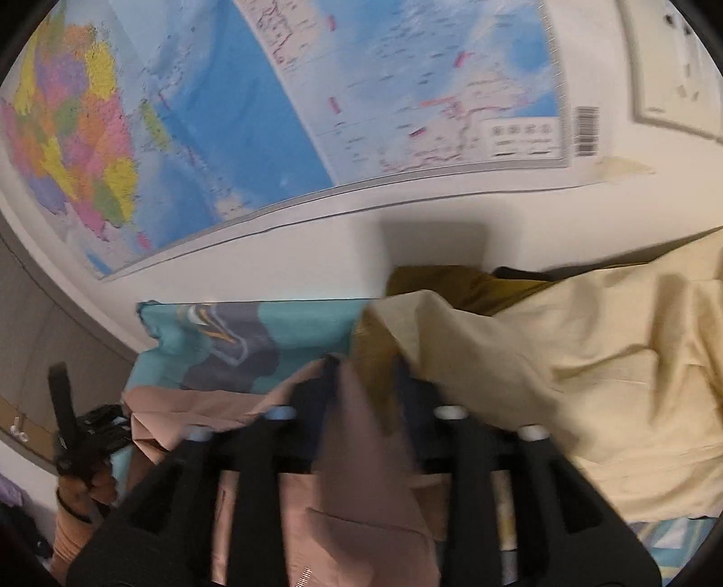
Input: The spot at 576,138 vs the spot at 237,225: is the first one nearer the camera? Return a boolean.
Output: True
Input: What's the depth to the spot at 478,152?
Output: About 12.0 centimeters.
Input: I want to know how far the spot at 306,147 is from the camera.
Output: About 14.2 centimeters.
